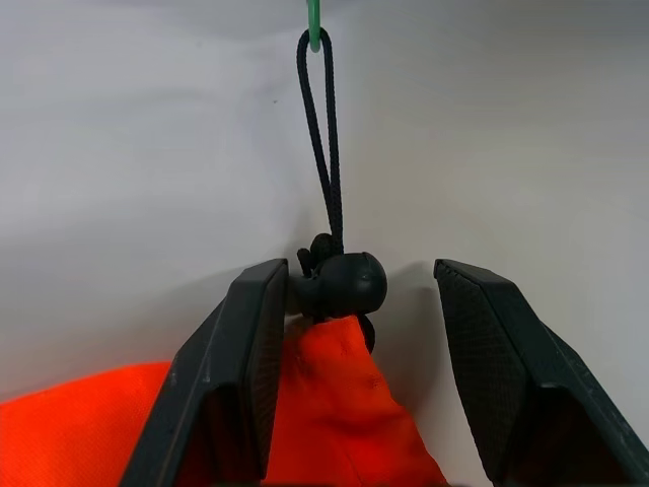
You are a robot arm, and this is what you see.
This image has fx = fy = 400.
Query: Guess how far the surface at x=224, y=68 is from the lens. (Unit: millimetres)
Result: about 135 millimetres
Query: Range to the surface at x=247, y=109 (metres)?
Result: about 0.127 metres
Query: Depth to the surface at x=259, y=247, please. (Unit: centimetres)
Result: about 10.7 centimetres
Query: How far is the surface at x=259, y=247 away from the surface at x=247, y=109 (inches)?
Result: about 1.9 inches
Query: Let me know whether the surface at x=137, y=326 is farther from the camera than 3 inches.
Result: yes
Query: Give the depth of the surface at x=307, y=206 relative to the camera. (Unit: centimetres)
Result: about 11.3 centimetres
